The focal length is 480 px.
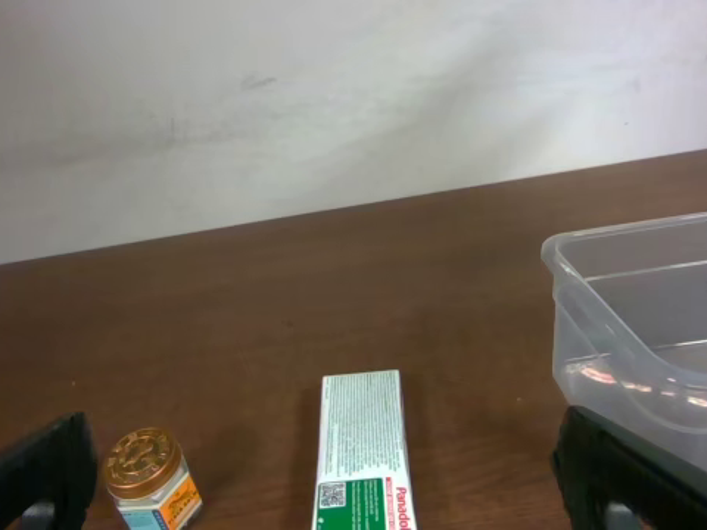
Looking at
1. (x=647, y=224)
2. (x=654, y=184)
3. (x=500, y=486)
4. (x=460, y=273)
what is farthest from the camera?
(x=654, y=184)

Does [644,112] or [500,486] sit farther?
[644,112]

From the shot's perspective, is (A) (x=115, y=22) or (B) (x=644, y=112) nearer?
(A) (x=115, y=22)

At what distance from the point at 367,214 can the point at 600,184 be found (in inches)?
11.28

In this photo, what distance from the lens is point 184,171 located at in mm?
589

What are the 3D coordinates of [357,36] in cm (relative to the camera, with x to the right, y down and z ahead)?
(0.3, -25.7, 53.7)

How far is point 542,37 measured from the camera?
21.98 inches

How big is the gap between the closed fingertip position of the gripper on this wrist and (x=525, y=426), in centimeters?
24.3

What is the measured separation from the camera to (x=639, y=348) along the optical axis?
0.213 m

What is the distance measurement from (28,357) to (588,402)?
0.458 metres

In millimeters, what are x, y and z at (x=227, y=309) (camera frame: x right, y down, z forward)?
(-121, 43, 451)

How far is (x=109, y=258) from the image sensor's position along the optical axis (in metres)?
0.585

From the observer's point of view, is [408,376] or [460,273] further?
[460,273]

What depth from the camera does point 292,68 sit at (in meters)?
0.545

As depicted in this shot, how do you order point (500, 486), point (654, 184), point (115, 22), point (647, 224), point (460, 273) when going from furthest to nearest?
point (654, 184)
point (115, 22)
point (460, 273)
point (647, 224)
point (500, 486)

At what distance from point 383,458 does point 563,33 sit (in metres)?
0.528

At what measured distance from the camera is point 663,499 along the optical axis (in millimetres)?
68

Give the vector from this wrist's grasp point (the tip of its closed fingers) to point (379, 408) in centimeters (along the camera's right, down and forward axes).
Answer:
(2.1, 5.2, 19.3)

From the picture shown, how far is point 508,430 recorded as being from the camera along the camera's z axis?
0.298 m

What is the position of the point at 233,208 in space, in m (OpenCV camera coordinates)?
(-0.157, -0.074, 0.618)

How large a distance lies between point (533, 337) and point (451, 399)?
0.091 m

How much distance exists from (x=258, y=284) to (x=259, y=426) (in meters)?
0.190

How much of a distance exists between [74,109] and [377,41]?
0.360 metres

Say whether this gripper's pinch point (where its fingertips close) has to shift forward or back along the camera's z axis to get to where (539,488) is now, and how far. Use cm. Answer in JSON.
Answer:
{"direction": "forward", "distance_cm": 16.9}

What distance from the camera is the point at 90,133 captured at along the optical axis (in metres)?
0.554

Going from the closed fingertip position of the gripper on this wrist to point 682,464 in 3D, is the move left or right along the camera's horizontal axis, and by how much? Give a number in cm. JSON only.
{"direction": "right", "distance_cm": 5.4}

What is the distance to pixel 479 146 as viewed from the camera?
0.614m
